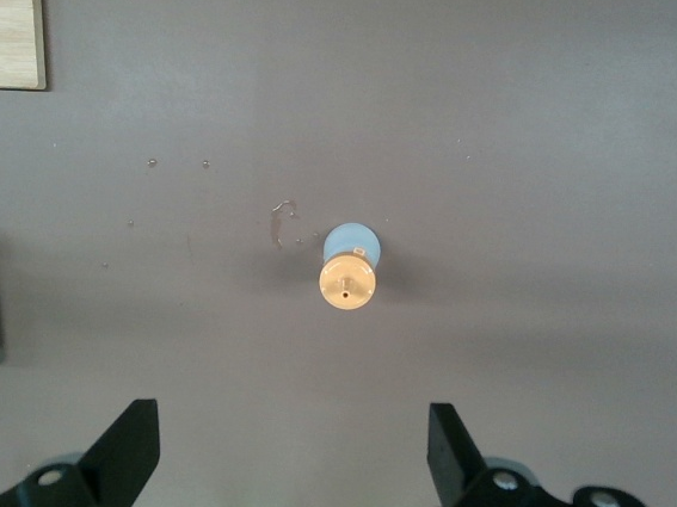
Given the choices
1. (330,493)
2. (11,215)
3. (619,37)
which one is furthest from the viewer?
(330,493)

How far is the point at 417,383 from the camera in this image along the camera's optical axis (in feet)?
2.047

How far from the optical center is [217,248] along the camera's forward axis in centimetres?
59.9

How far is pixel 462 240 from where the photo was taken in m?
0.581

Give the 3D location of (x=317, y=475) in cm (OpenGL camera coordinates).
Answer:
(-3.1, -31.7, -66.2)

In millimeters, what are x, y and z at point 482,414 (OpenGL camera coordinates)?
(194, -217, -629)

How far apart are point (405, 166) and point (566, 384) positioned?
1.174 ft

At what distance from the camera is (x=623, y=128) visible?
544 millimetres

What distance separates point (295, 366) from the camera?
628 mm

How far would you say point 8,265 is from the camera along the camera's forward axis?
0.619 metres

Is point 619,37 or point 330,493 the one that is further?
point 330,493

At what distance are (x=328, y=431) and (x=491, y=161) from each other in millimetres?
419

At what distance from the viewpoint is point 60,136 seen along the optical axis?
579 mm

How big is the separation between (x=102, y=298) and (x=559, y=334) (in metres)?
0.609

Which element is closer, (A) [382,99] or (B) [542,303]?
(A) [382,99]

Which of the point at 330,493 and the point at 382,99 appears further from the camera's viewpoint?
the point at 330,493

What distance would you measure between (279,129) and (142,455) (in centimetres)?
47.6

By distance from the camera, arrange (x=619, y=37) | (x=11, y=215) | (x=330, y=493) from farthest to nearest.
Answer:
(x=330, y=493)
(x=11, y=215)
(x=619, y=37)

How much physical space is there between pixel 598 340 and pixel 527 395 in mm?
115

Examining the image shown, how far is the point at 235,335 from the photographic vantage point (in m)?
0.623

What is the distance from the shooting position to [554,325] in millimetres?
598

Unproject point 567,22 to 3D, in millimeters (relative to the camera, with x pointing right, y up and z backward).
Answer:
(261, 265, -523)

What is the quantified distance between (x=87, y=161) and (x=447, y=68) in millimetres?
465
